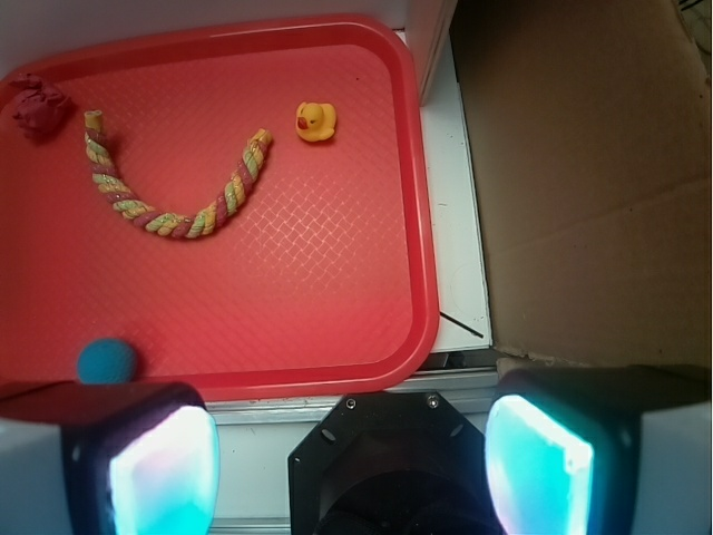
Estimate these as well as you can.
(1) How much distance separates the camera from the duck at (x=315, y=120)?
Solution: Roughly 11.0 inches
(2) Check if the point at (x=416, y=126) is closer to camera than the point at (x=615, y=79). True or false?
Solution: False
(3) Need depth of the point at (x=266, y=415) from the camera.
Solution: Roughly 11.0 inches
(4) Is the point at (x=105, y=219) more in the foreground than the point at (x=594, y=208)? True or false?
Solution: False
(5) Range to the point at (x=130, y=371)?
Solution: Roughly 10.6 inches
